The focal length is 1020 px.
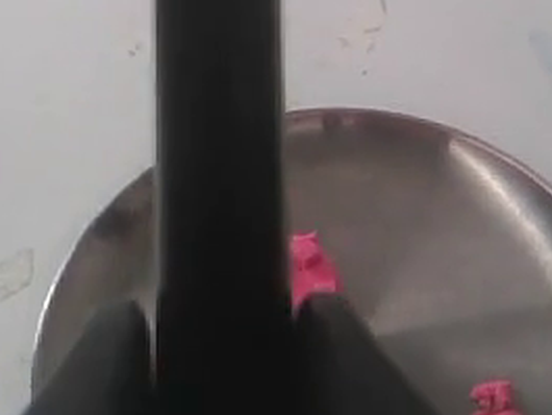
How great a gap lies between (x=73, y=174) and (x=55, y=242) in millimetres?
47

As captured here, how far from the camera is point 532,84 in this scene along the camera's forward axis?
22.96 inches

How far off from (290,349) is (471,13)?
54.6 centimetres

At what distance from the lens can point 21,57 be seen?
0.632 meters

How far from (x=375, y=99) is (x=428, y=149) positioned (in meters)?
0.064

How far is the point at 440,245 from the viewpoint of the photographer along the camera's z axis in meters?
0.506

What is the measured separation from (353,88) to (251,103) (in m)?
0.490

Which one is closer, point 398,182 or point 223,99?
point 223,99

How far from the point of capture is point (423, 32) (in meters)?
0.617

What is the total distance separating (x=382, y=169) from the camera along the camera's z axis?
533 millimetres

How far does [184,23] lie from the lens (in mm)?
108

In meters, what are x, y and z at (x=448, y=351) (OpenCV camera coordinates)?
(0.076, 0.063, 0.474)

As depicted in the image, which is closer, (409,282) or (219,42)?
(219,42)

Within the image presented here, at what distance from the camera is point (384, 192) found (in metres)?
0.525

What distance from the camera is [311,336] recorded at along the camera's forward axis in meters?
0.101

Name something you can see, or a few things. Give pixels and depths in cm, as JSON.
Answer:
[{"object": "knife", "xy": [219, 26], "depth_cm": 10.7}, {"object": "plate", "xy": [536, 276], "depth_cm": 48.7}]

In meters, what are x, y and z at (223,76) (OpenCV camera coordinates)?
(-0.005, -0.014, 0.107)
